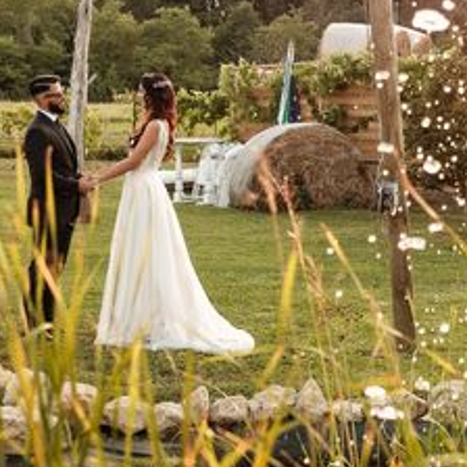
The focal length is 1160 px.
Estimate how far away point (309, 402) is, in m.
4.98
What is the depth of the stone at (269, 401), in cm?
469.5
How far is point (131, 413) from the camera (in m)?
4.91
